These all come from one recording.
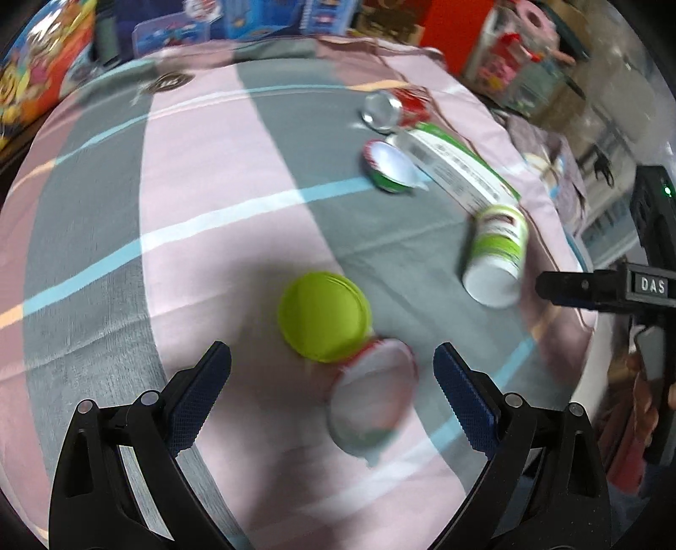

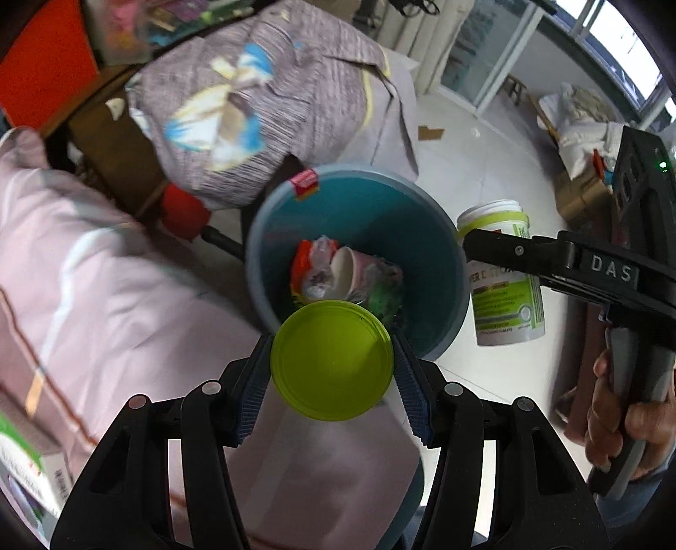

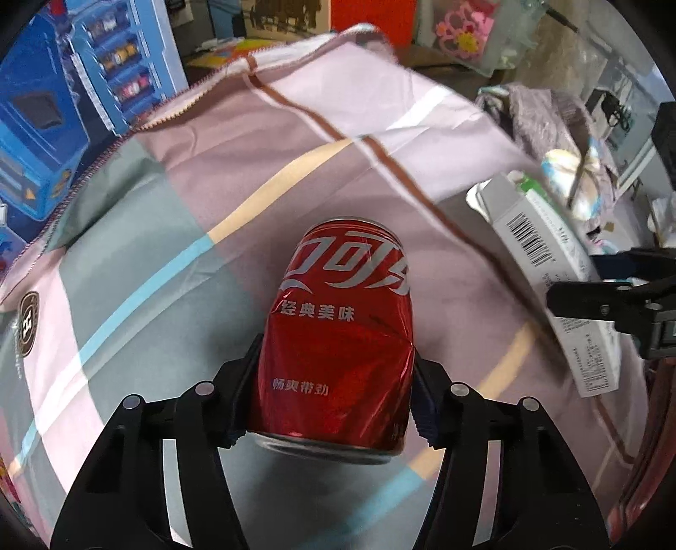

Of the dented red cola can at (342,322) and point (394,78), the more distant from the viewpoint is point (394,78).
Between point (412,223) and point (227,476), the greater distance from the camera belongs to point (412,223).
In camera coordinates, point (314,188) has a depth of 18.1 cm.
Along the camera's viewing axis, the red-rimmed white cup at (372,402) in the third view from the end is 13.2 cm out.
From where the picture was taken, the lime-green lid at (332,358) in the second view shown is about 11.4 cm away.
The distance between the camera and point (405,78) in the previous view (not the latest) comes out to 35.7 cm.
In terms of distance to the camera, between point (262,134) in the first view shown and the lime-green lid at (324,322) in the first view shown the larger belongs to point (262,134) in the first view shown.
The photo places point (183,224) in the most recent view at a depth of 17.5 cm.
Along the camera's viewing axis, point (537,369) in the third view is 13.2 cm out.
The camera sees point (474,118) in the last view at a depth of 18.1 cm.
